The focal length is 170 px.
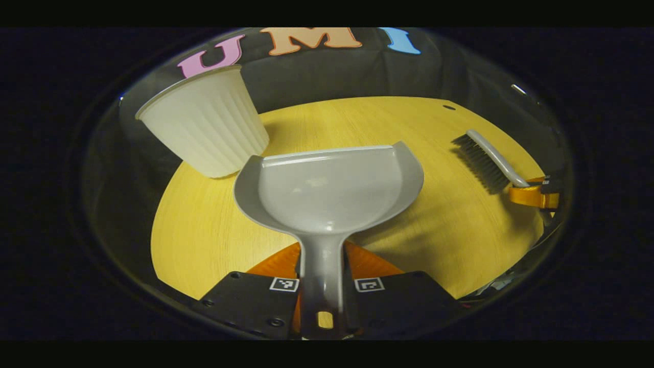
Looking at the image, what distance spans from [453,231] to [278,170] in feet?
0.821

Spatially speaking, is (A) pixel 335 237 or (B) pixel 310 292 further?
(A) pixel 335 237

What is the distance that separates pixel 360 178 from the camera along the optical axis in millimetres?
183

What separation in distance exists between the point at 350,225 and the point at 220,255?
0.173 meters

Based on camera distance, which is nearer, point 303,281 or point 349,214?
point 303,281

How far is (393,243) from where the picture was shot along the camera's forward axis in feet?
0.528

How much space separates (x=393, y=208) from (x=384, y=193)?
0.028 m

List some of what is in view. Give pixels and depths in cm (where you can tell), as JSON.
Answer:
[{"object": "white ribbed garbage bin", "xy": [205, 122]}, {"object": "small broom", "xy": [485, 159]}, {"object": "yellow wooden table", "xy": [214, 239], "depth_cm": 17.4}]

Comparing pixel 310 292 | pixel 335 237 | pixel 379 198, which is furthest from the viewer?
pixel 379 198

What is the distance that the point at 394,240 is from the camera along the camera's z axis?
6.40 inches

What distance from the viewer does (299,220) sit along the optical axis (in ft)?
0.539

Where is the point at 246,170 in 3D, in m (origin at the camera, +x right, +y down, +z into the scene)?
(-0.100, -0.021, 0.181)

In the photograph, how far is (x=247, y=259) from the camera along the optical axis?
0.157 m

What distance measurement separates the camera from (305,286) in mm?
87

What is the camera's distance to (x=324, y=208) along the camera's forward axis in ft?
0.557

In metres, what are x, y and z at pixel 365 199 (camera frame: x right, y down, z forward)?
(0.041, 0.016, 0.168)

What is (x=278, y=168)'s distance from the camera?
8.07 inches

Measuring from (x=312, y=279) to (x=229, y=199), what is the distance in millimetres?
191
